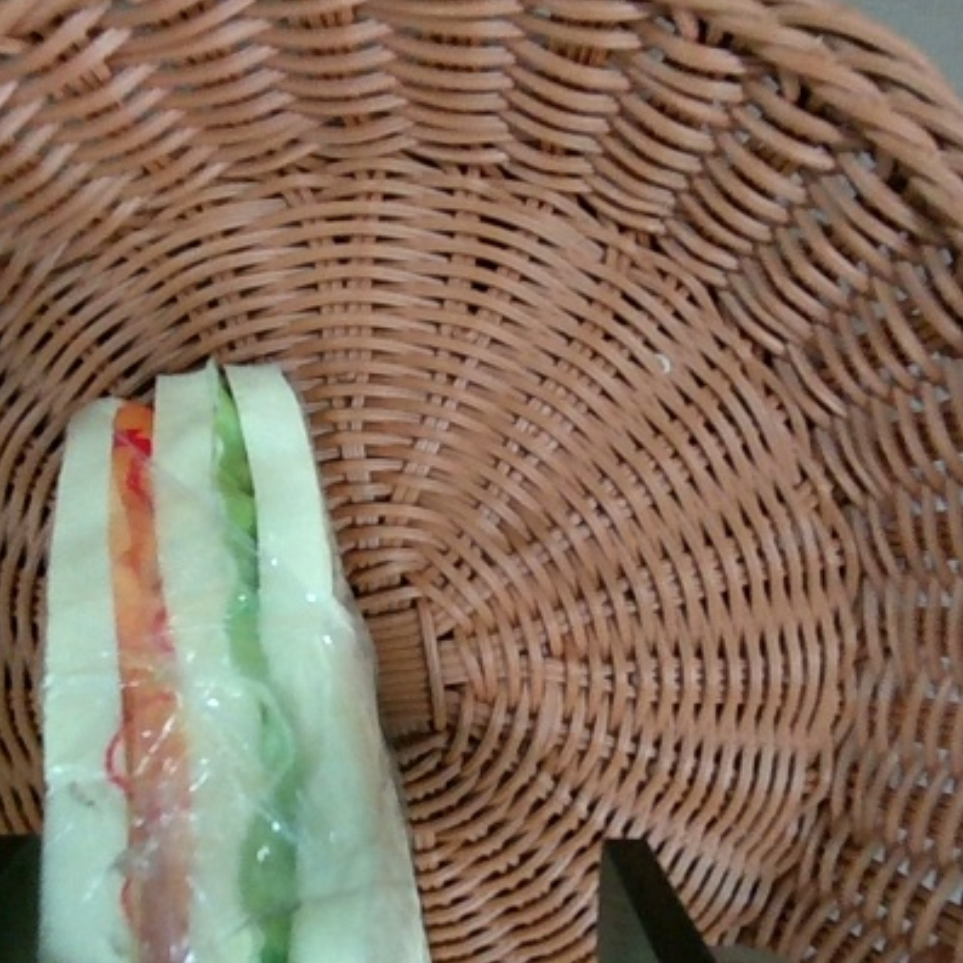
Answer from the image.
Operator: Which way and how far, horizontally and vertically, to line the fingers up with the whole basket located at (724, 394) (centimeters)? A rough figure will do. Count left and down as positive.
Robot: -8, -8
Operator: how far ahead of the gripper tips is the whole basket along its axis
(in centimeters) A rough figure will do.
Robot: 5
